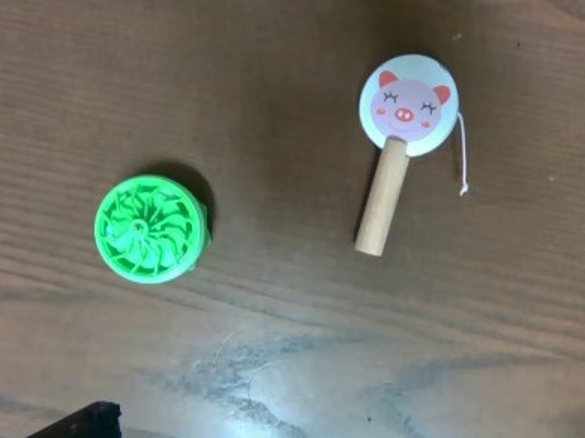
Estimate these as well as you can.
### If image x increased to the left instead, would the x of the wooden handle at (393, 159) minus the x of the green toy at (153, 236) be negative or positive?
Negative

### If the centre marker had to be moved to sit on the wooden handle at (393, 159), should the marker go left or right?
Right

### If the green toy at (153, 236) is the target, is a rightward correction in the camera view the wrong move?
Yes

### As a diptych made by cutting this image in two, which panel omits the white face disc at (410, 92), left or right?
Left

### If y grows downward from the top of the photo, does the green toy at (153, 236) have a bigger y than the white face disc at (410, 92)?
Yes

